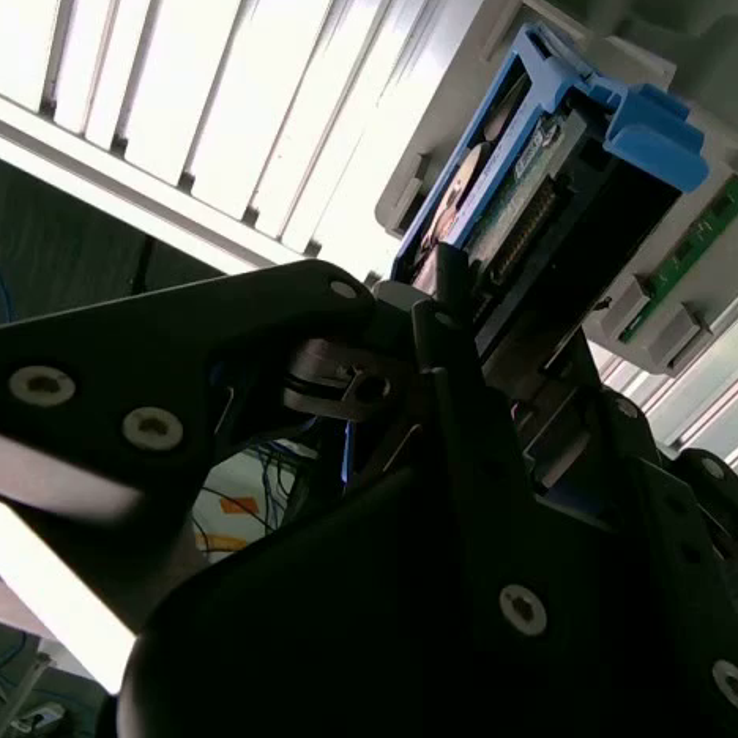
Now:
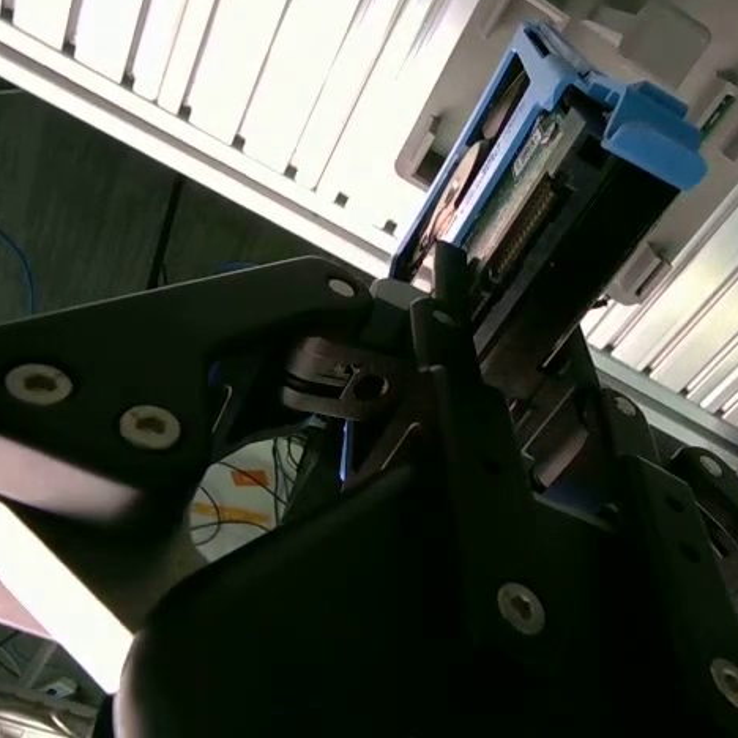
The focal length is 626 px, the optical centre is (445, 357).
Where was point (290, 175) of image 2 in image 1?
[250, 221]
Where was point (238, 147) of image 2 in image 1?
[186, 187]
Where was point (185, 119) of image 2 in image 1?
[120, 155]
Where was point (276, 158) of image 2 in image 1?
[232, 202]
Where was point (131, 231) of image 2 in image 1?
[112, 248]
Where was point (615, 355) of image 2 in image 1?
hidden
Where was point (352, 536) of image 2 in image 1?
on the gripper
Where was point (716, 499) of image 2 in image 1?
on the gripper
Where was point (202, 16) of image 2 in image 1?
[133, 32]
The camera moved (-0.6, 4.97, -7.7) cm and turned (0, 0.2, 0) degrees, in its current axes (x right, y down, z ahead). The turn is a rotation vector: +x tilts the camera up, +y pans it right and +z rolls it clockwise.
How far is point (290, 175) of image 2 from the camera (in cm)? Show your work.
In image 1: (250, 221)
Lens distortion: small
Without the rotation = (250, 221) rotated by (0, -0.2, 0) degrees = (248, 221)
Disparity in y = 221 - 175 = 46 px
Pixels from centre = 221 - 357 = -136 px
Depth = (focal length * move down - pixels from centre * move ahead) / disparity = (626 * 4.97 - (-136) * (-7.7)) / 46 = (3111.22 - 1047.2) / 46 = 2064.02 / 46 = 44.9 cm
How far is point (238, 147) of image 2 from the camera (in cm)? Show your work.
In image 1: (186, 187)
Lens distortion: small
Without the rotation = (186, 187) rotated by (0, -0.2, 0) degrees = (183, 187)
Disparity in x = 183 - 238 = -55 px
Pixels from centre = 183 - 445 = -262 px
Depth = (focal length * move right - pixels from centre * move ahead) / disparity = (626 * (-0.6) - (-262) * (-7.7)) / (-55) = (-375.6 - 2017.4) / (-55) = -2393 / (-55) = 43.5 cm
